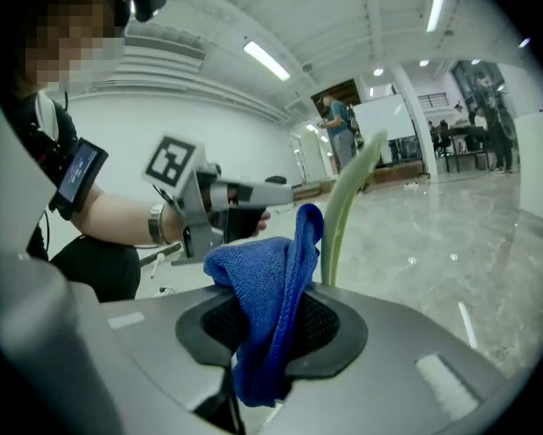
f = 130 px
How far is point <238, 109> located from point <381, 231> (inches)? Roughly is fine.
137
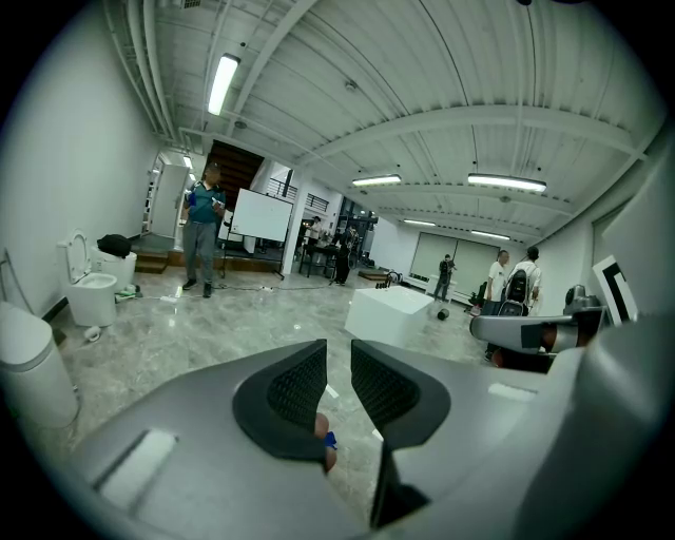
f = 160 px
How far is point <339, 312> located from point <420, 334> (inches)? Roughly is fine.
53
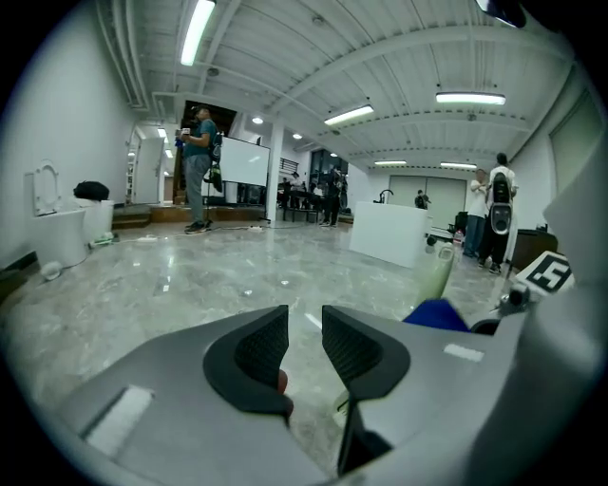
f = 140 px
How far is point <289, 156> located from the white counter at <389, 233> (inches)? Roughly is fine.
348
